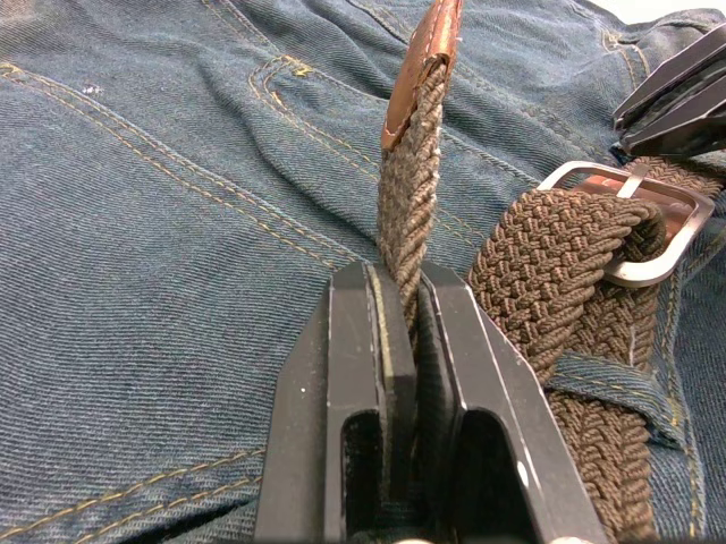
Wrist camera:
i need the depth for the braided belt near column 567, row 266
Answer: 0.100 metres
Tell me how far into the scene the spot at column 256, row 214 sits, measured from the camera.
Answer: 0.140 metres
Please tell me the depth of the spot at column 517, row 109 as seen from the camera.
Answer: 0.196 metres
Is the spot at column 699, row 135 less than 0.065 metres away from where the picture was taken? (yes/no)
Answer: no
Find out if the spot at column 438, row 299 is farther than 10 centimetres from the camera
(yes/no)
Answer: no
